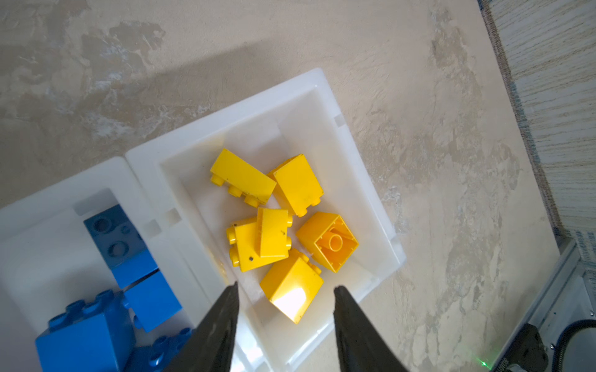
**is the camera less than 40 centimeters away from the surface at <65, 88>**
yes

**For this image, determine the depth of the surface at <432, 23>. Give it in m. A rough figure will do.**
0.30 meters

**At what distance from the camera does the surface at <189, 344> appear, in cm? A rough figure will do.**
6 centimeters

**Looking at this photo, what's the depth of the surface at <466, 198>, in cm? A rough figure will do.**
30 centimeters

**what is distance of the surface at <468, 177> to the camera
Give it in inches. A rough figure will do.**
12 inches

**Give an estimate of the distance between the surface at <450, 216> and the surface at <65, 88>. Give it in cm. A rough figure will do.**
42 centimeters

